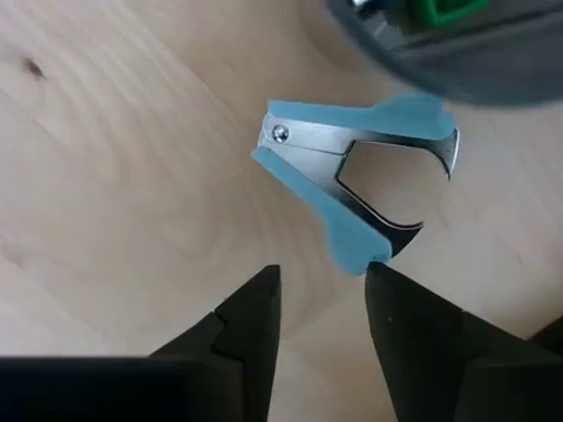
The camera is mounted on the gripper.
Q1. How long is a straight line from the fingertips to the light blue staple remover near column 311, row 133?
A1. It measures 42 mm.

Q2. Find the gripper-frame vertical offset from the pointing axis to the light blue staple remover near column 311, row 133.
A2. Move the gripper 39 mm up.

